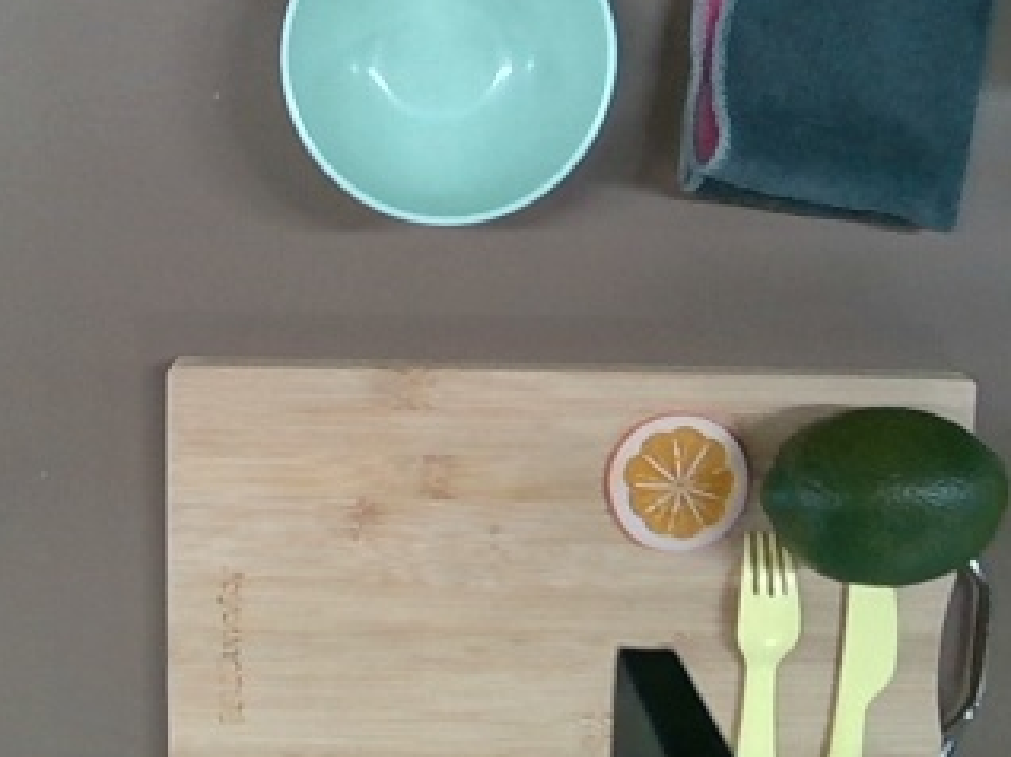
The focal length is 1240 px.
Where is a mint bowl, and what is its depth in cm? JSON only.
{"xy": [449, 55], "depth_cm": 47.8}
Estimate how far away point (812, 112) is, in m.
0.47
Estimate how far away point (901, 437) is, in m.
0.45
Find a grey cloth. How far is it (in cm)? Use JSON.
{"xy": [847, 33], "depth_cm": 47.1}
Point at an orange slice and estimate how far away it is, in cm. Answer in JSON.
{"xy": [678, 481], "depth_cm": 49.8}
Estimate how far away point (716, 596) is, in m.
0.51
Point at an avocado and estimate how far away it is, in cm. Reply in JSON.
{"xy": [885, 494], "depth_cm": 44.4}
